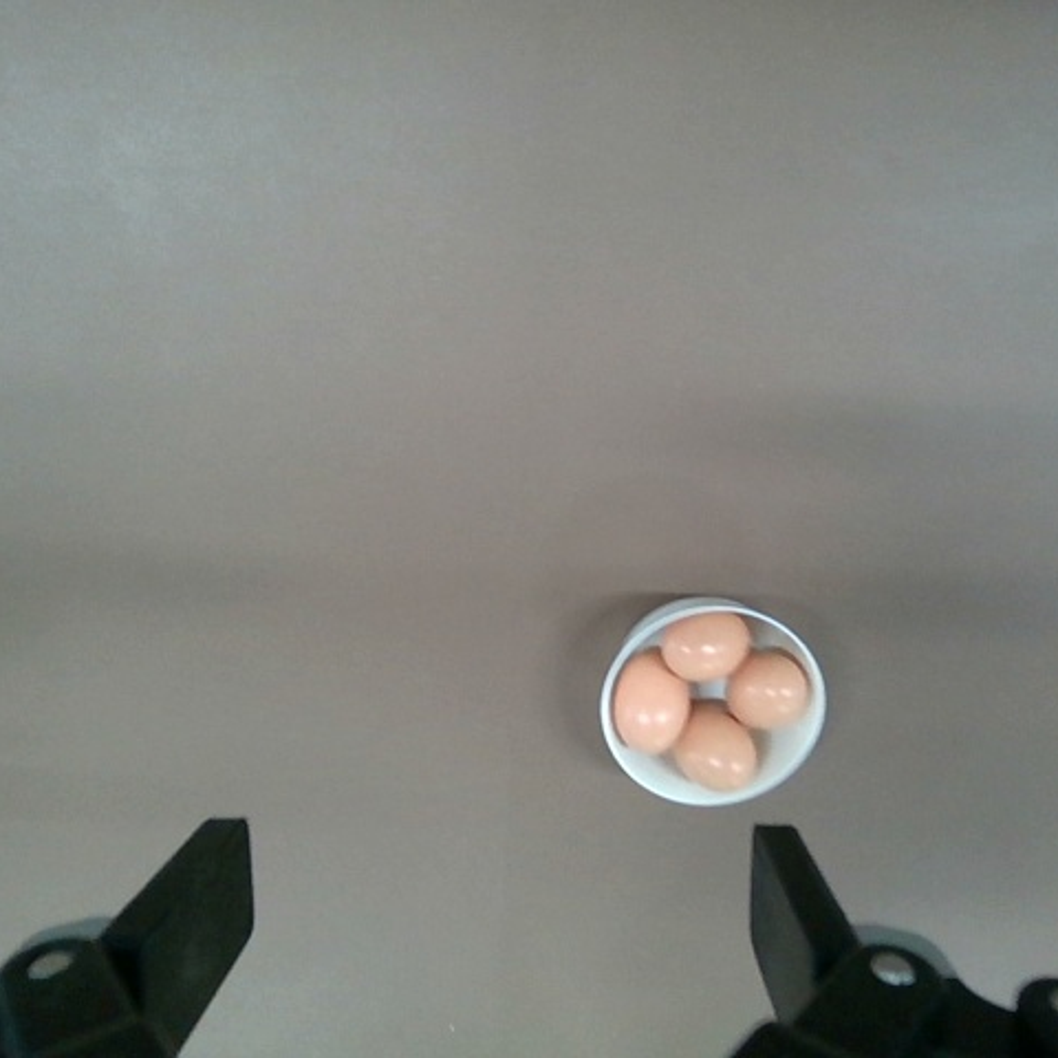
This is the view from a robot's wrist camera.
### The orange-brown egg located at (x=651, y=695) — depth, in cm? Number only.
46.8

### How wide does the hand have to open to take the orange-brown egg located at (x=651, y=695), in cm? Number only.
4.1

